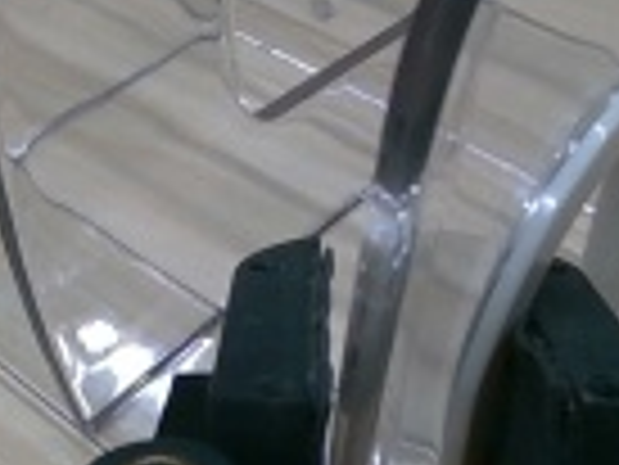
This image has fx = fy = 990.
Operator: Can you estimate how far the spot at pixel (137,458) is from the spot at pixel (74,453)?
(a) 6.1cm (b) 12.7cm (c) 8.8cm
Robot: b
Operator: The spot at pixel (182,327) and the spot at pixel (539,313): distance?
(a) 8.1cm (b) 13.5cm (c) 4.9cm
Robot: b
Operator: please estimate depth for the spot at pixel (182,327)
(a) 14.6cm (b) 21.3cm (c) 10.0cm
Robot: b
Operator: How far does the spot at pixel (137,458) lie from the point of view of this shot?
(a) 7.2cm (b) 10.2cm
Robot: a
Operator: The spot at pixel (562,408) is how far from the camera?
(a) 7.4cm (b) 3.9cm
Robot: a
Operator: depth of the spot at pixel (74,453)
(a) 19.1cm (b) 9.8cm
Robot: a
Operator: What's the distance to the spot at pixel (499,246) from the camera position?
(a) 4.9cm (b) 8.4cm
Robot: b
